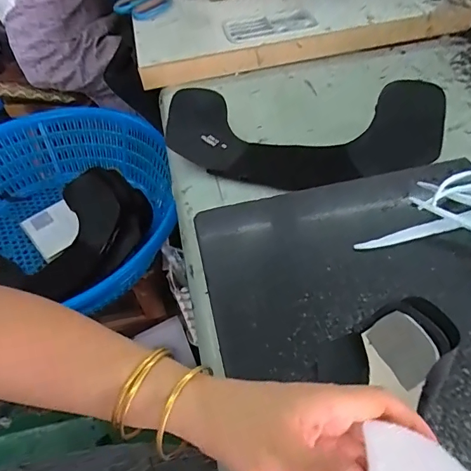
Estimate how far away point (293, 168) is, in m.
0.457
